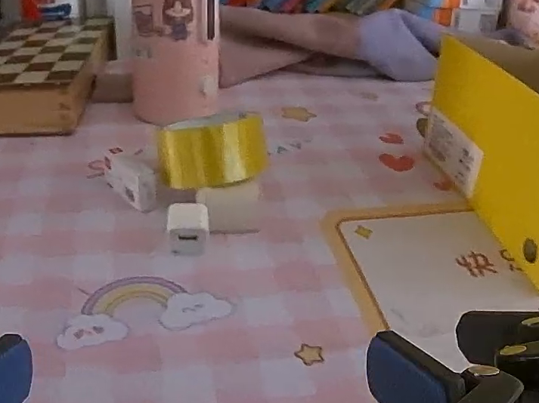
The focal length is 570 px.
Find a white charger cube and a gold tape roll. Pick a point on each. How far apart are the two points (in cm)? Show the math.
White charger cube: at (184, 219), depth ≈ 36.4 cm
Gold tape roll: at (218, 151), depth ≈ 39.0 cm
Difference in the image plane ≈ 5.2 cm
Depth difference = 39.0 − 36.4 = 2.6 cm
Distance = √(difference in the image plane² + depth difference²) = √(5.2² + 2.6²) = 5.8 cm
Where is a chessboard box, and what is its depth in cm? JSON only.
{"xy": [29, 83], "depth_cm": 50.3}
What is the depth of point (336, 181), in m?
0.453
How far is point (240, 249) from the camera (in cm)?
37.8
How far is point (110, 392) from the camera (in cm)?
27.5
